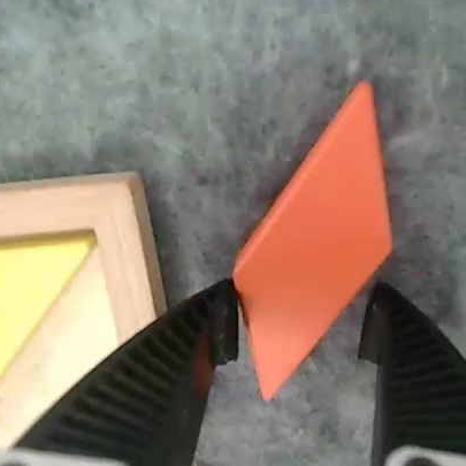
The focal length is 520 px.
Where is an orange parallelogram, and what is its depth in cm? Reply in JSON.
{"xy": [322, 235], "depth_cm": 10.6}
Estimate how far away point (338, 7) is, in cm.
10.2
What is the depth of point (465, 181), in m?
0.110
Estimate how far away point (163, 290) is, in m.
0.120
